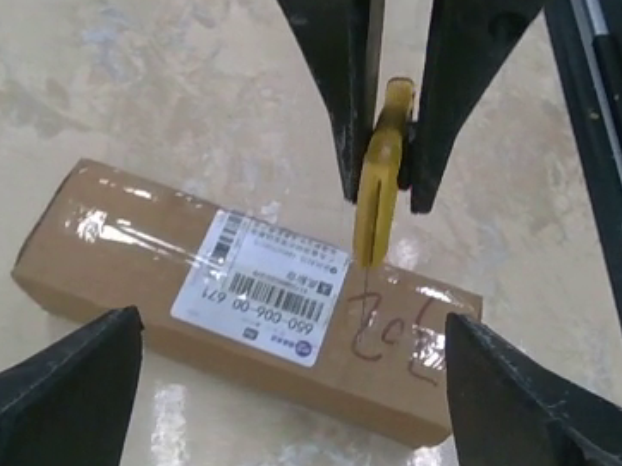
Question: Compare the depth of the surface at (217, 112) and the surface at (128, 447); which is closer to the camera?
Answer: the surface at (128, 447)

Question: Find the distance between the surface at (35, 102) and the camera. [mm] No need to be exact. Spell it out.
Answer: four hundred fifty-four millimetres

Question: How far does the surface at (512, 308) lie from the point of view of this shot? [mm] No need to be exact. Spell it out.
Answer: four hundred twenty-seven millimetres

